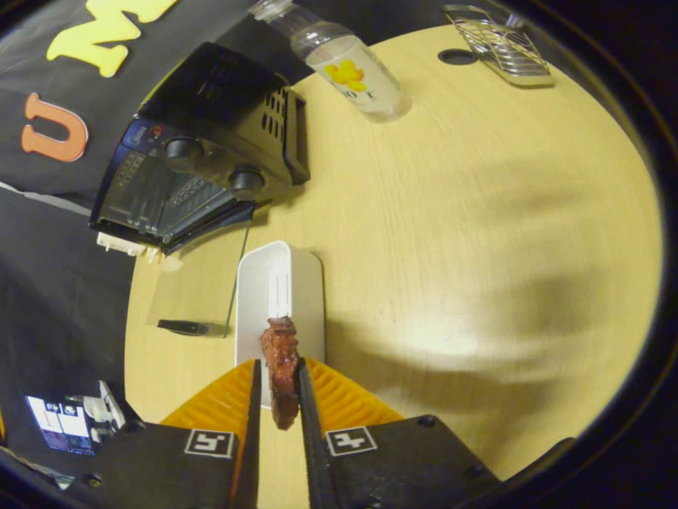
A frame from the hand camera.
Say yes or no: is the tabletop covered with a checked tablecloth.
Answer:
No, the light wooden surface is bare of any checked cloth.
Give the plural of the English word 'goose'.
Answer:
The plural of 'goose' is 'geese'.
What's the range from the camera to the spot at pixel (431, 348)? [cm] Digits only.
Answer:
17.2
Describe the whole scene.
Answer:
A gripper with orange and black fingers holds a reddish-brown piece of what looks like meat over a white container on a light wooden table. A black toaster oven with its door open stands nearby, along with a clear bottle and a metal rack. Colourful letters are fixed to a dark backdrop behind the table.
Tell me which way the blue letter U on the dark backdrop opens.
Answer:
The letter U is orange-red rather than blue, and its open end points roughly to the right.
